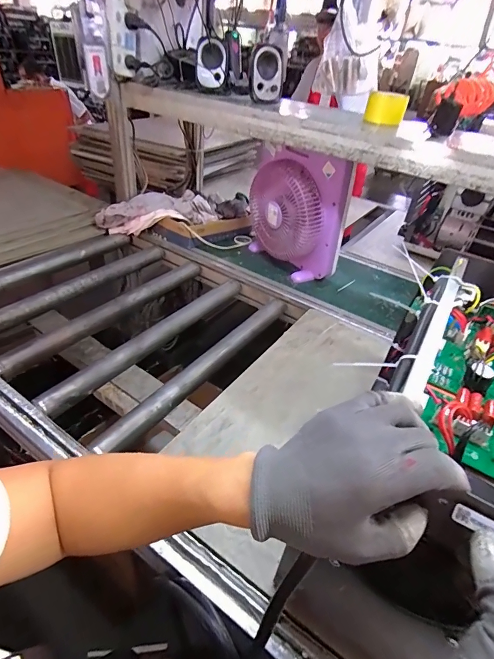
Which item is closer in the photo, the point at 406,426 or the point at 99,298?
the point at 406,426

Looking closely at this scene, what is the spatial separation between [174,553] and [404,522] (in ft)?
1.134

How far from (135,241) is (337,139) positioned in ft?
2.489

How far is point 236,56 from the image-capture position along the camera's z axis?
1.052m

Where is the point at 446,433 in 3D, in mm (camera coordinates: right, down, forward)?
(168, 88, 305)

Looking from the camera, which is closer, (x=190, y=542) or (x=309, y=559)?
(x=309, y=559)

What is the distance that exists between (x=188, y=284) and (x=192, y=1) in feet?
3.026

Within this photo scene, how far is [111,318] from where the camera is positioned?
893mm

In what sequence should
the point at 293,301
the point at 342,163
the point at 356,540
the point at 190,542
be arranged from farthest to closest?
the point at 293,301 → the point at 342,163 → the point at 190,542 → the point at 356,540

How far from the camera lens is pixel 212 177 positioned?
1.695 metres

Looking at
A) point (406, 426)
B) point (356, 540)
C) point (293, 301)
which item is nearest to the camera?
point (356, 540)

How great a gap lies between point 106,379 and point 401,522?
0.633 metres

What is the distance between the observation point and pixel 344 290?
3.395ft

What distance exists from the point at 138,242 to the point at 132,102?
0.412 meters

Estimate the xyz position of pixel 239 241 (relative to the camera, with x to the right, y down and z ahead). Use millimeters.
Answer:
(-26, -303, 1272)

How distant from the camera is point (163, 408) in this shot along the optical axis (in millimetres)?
675

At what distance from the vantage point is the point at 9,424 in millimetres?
611

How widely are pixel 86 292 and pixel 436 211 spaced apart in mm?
1224

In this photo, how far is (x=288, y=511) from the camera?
0.726ft

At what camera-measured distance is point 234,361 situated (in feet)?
3.462

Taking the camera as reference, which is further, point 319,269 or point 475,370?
point 319,269

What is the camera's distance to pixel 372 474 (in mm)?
209

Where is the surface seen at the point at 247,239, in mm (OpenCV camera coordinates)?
(3, -311, 1272)
